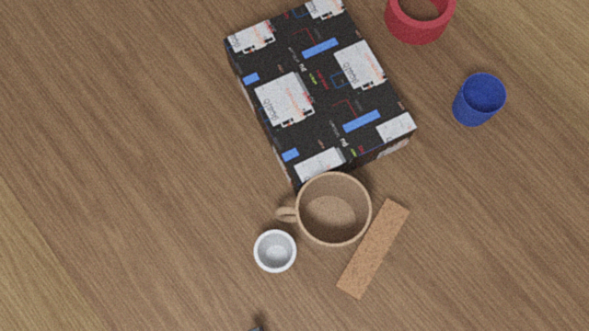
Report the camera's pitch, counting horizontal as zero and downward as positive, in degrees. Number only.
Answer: 74
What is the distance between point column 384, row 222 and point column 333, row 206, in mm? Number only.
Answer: 74
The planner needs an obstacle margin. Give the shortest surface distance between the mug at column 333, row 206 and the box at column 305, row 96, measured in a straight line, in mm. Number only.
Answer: 6
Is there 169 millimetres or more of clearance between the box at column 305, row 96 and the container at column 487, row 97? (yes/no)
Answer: No.
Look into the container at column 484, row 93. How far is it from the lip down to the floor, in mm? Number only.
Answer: 51
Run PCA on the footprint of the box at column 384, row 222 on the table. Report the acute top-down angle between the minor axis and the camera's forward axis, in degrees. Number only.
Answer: 58
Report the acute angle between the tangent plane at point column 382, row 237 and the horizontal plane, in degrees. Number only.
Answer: 0
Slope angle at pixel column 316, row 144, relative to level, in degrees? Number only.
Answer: 0
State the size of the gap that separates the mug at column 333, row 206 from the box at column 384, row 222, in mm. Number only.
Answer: 8
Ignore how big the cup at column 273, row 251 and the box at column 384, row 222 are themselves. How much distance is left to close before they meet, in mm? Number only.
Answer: 64
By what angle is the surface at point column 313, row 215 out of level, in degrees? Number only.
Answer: 0
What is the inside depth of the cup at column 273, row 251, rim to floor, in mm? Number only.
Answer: 58
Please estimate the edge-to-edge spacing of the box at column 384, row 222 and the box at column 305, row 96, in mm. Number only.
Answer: 59
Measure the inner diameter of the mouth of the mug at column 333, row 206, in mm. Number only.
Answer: 86
